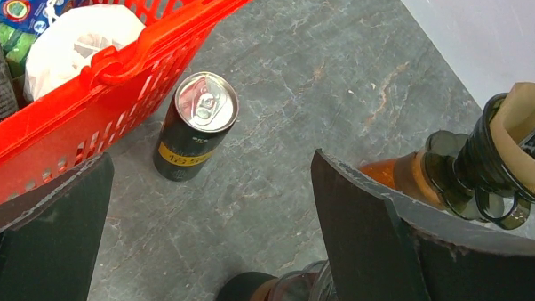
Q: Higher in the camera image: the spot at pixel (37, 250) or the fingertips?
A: The fingertips
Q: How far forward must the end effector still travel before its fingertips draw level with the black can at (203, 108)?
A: Around 12.2 centimetres
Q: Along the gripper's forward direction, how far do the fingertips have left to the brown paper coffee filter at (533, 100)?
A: Around 13.1 centimetres
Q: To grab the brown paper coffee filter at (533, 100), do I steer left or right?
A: Right
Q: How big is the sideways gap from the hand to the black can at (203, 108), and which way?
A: Left 0.8 centimetres
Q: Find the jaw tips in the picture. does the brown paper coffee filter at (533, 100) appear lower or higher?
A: Higher
